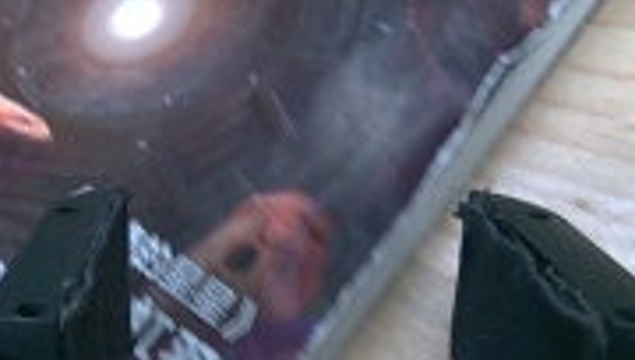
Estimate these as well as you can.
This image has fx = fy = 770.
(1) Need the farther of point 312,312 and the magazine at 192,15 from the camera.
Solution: The magazine at 192,15 is further.
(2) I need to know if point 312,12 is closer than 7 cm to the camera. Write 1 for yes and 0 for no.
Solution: 0
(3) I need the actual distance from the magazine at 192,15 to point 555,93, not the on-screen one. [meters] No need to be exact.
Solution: About 0.06 m apart.
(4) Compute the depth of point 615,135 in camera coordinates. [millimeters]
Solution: Depth: 120 mm.
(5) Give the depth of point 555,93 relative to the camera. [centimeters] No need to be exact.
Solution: The depth is 12 cm.
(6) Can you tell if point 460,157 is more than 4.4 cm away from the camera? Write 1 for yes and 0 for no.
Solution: 1
